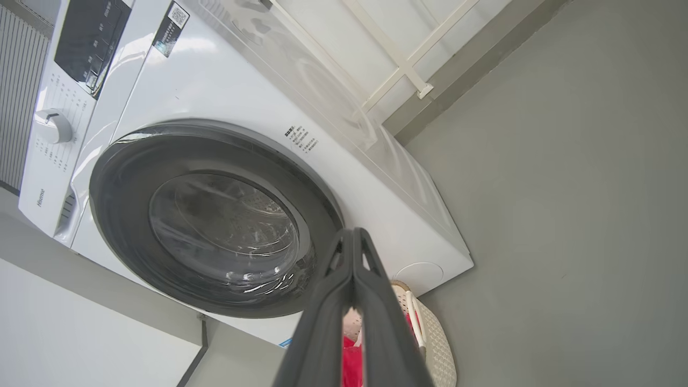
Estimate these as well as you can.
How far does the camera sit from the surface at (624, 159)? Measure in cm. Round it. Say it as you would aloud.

fifty centimetres

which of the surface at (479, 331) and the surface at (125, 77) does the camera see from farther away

the surface at (479, 331)

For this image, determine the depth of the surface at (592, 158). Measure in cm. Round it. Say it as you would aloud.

fifty-six centimetres

